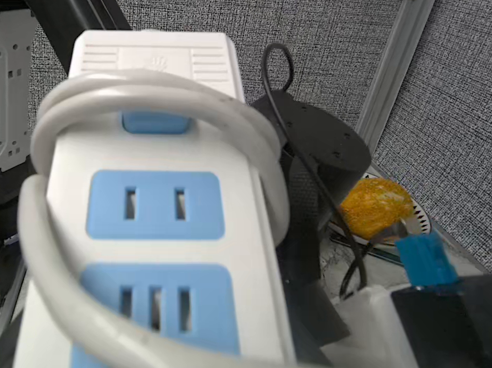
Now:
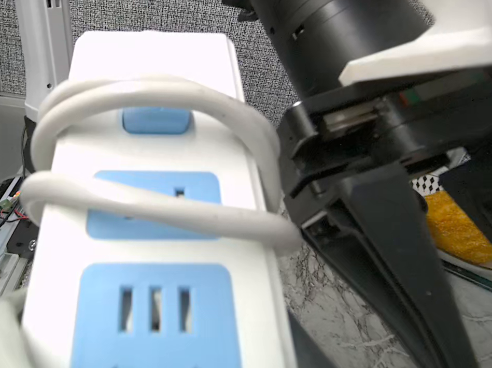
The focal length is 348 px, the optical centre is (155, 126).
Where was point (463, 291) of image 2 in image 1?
[373, 267]
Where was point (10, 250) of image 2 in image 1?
out of view
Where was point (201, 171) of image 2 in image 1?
moved
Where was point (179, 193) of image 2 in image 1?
moved
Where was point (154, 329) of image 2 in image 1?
moved
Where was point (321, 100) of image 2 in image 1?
moved
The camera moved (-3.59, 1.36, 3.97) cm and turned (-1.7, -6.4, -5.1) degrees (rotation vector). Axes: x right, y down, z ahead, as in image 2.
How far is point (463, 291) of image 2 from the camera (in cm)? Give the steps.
Match in image 1: (373, 267)
Lens distortion: small, but non-square pixels can throw off triangulation
Estimated depth ~ 49.1 cm
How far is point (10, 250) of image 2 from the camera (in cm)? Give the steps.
Match in image 1: out of view, so can't triangulate
Estimated depth ~ 45.4 cm
